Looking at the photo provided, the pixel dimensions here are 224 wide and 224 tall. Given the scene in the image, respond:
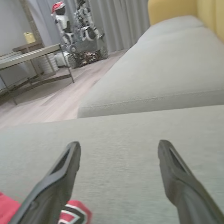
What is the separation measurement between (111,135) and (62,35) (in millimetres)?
3627

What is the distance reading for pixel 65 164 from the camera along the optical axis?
0.09 m

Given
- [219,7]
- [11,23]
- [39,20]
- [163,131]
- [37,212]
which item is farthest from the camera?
[39,20]

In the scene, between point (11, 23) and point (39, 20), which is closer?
point (11, 23)

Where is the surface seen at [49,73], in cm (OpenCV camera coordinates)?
(-103.7, -63.4, 332.2)

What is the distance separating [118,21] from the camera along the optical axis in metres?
3.59

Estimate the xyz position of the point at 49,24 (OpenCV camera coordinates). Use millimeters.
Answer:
(-1205, -1688, 3957)

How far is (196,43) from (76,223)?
3.176ft

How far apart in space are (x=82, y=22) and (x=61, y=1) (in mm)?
767

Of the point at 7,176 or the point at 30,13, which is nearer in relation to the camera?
the point at 7,176

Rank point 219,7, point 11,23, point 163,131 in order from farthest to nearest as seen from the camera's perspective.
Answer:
point 11,23
point 219,7
point 163,131

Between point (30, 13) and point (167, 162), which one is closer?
point (167, 162)

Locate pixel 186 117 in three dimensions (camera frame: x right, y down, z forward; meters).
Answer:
(0.127, 0.010, 0.331)

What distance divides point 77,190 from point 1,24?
11.005 feet

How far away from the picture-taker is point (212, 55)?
0.70 m

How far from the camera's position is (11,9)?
10.187 feet

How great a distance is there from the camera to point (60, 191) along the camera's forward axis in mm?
77

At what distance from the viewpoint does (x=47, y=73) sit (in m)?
3.32

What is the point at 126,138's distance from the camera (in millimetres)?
316

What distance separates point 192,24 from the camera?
1.61 metres

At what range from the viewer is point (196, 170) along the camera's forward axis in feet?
0.70

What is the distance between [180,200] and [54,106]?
1.84 m

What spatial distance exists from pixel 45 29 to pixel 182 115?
414.7 centimetres
